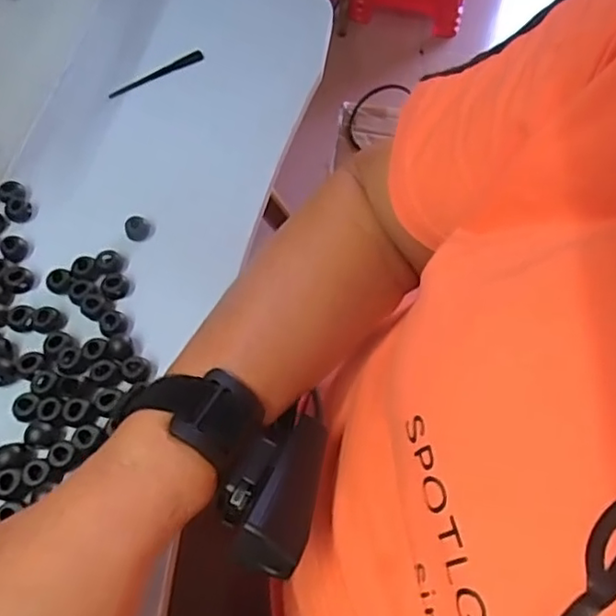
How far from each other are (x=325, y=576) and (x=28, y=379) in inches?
8.60

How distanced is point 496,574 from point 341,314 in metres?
0.15

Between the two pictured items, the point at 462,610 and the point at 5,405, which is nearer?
the point at 462,610

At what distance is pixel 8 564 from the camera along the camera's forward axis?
0.22 m

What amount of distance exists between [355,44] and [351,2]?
0.15 meters

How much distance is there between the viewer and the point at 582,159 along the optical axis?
7.31 inches

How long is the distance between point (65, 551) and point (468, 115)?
0.740 ft

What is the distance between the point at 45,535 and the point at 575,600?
177 mm

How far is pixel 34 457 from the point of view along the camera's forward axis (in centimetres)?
37.4

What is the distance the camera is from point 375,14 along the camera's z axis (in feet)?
5.25

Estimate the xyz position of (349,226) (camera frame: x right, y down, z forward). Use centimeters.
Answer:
(2.3, -4.5, 31.6)

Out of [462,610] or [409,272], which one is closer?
[462,610]

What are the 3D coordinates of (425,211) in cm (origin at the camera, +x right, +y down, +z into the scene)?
(5.6, -4.6, 27.5)

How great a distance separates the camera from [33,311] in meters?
0.41

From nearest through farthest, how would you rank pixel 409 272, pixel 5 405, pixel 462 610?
pixel 462 610 → pixel 409 272 → pixel 5 405

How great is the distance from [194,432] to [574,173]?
18.0 centimetres

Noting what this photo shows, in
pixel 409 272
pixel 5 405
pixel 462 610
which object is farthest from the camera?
pixel 5 405

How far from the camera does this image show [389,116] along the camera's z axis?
82.0 centimetres

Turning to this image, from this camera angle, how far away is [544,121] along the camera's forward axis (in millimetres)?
197

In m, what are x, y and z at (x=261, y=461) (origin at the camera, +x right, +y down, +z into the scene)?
(-0.020, 0.070, 0.293)

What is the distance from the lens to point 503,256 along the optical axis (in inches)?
8.42

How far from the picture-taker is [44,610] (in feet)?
0.72
